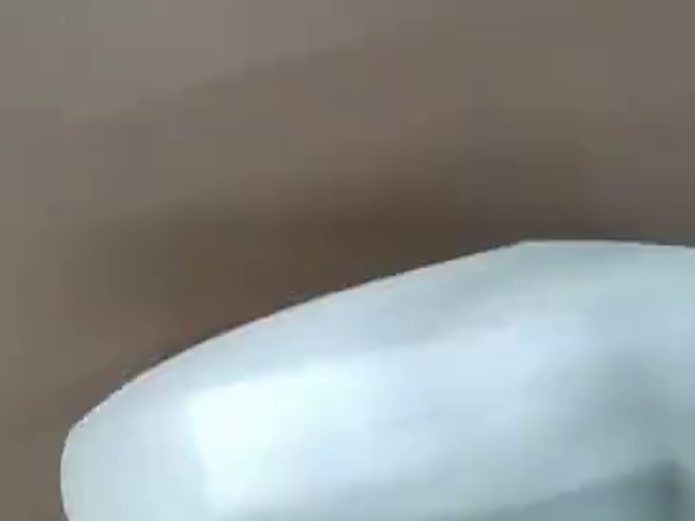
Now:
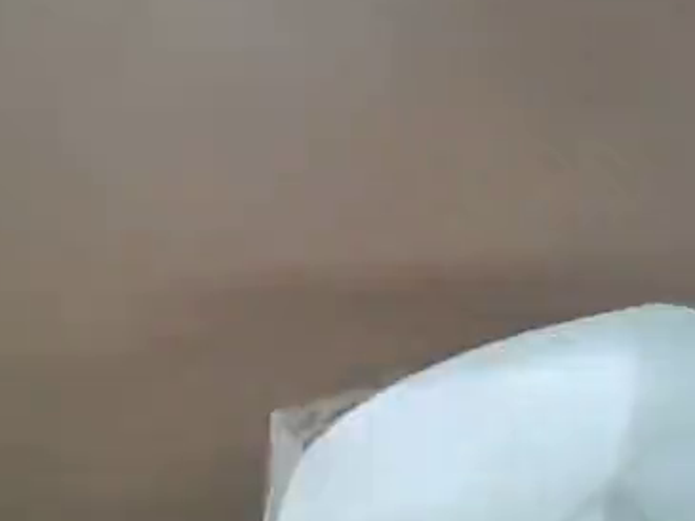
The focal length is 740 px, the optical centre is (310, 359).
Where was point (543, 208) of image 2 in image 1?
out of view
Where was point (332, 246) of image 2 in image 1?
out of view
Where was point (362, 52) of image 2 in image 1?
out of view
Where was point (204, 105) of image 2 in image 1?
out of view
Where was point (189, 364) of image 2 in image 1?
out of view
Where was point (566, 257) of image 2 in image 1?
out of view
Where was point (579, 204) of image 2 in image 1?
out of view
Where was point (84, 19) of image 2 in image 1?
out of view
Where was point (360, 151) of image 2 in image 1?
out of view
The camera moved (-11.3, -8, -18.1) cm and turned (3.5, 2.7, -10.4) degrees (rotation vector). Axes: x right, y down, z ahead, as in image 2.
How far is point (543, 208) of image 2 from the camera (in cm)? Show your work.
In image 1: out of view, so can't triangulate
Depth by eye ≈ 30.0 cm
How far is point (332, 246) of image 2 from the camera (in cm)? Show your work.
In image 1: out of view, so can't triangulate
Depth by eye ≈ 30.7 cm
